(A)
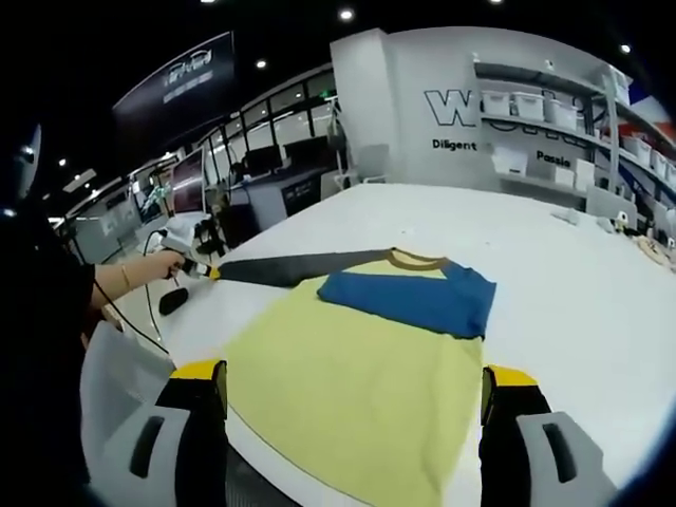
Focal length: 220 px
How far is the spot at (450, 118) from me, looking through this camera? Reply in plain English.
1966 millimeters.

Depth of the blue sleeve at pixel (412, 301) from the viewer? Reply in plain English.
Somewhere near 351 millimeters.

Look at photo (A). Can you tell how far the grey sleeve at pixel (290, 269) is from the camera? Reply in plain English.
494 millimeters.

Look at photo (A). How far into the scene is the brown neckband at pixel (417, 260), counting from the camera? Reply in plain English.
Around 456 millimeters.

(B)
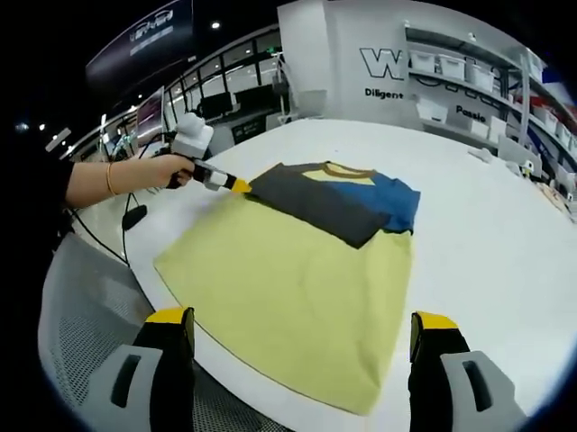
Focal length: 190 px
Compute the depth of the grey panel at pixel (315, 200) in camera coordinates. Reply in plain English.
343 millimeters or so.

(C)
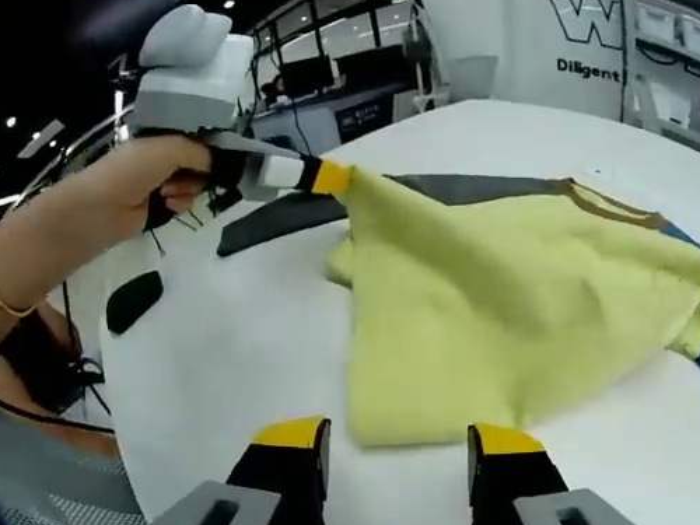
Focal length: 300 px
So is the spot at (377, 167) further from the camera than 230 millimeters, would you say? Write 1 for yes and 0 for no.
1

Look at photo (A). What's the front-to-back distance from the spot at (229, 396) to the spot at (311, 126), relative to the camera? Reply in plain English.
3061 millimeters more distance.

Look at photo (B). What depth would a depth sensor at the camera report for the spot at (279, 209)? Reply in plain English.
Around 337 millimeters.

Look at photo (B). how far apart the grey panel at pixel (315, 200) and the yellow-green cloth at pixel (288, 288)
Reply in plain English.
Estimated: 180 millimeters.

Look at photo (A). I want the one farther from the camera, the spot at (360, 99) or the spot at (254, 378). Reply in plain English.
I think the spot at (360, 99).

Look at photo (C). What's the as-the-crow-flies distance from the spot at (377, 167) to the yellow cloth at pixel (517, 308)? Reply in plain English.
roughly 329 millimeters

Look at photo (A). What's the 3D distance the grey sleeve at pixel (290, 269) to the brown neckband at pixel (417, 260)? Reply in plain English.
approx 280 millimeters

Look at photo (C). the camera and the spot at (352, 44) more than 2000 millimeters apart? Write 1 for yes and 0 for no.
1

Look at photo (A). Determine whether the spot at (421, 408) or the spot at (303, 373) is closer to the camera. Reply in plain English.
The spot at (421, 408), it seems.

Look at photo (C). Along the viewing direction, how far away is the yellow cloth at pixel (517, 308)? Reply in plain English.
Looks like 158 millimeters.

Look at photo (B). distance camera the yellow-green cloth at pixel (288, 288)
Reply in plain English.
The camera is 215 millimeters from the yellow-green cloth at pixel (288, 288).

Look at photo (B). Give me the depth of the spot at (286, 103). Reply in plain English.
Estimated at 2290 millimeters.

